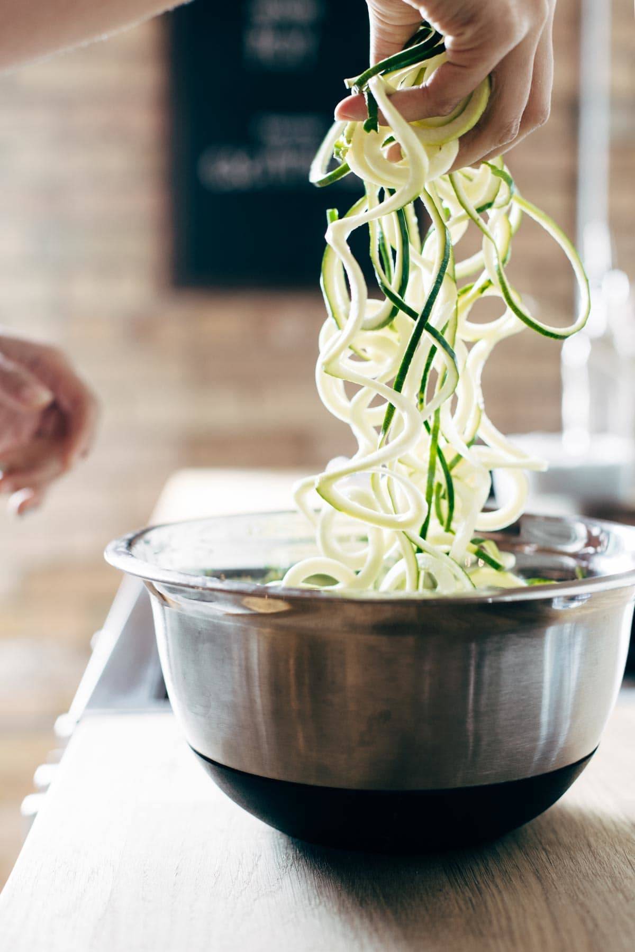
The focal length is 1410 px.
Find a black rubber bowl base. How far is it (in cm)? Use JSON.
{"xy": [394, 808], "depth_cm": 58.4}
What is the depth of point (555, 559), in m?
0.71
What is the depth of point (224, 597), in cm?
56.8
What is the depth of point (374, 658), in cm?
56.4
